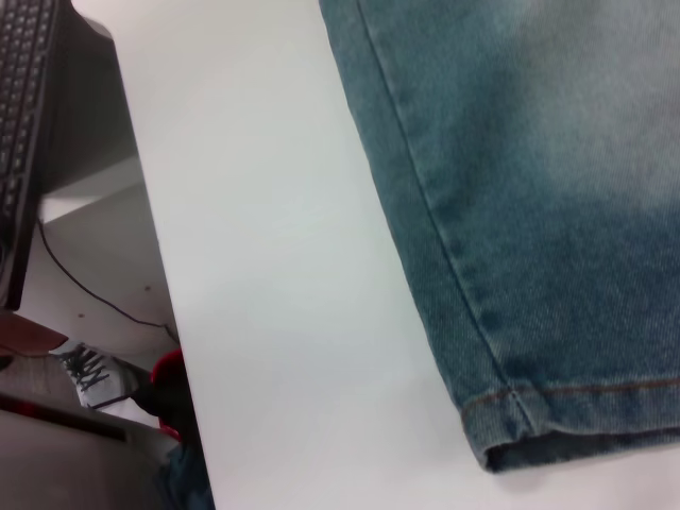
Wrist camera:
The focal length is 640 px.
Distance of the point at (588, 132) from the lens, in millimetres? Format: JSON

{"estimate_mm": 264}

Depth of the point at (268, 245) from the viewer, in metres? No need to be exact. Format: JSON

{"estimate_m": 0.30}

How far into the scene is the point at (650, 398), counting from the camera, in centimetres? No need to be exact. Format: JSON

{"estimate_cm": 22}

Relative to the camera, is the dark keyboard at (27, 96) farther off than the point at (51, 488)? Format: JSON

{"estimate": true}

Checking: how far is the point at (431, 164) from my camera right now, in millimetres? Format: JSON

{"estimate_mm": 280}

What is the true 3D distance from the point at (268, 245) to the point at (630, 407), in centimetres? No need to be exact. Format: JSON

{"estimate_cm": 17}

